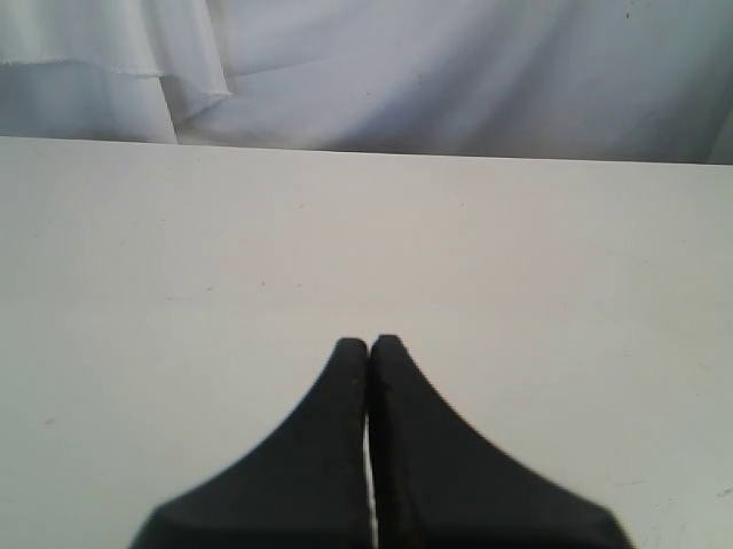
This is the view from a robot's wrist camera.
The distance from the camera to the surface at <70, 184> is 60.2 centimeters.
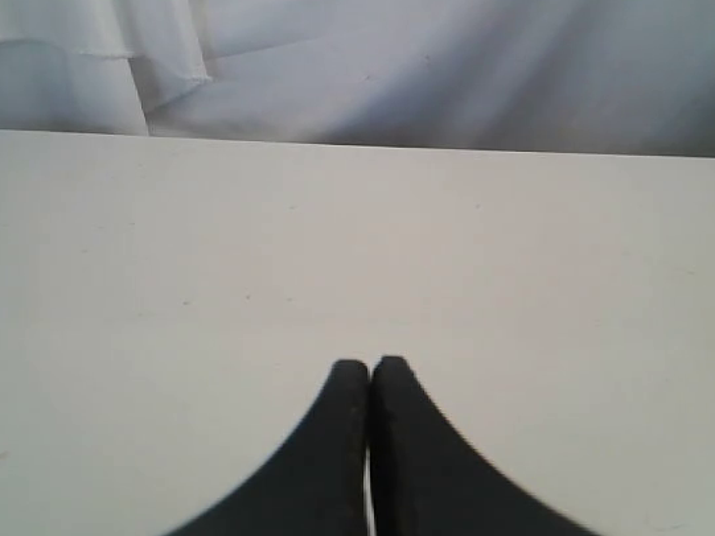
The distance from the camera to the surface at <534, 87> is 77.9 centimeters.
